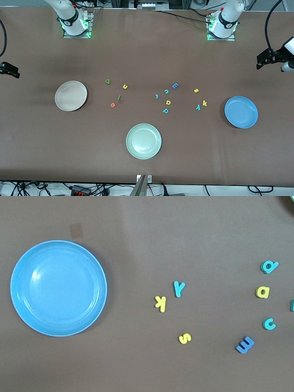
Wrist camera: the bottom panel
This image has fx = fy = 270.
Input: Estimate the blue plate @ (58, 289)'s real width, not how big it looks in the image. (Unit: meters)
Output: roughly 0.199 m
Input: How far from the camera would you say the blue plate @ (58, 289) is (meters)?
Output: roughly 0.576 m
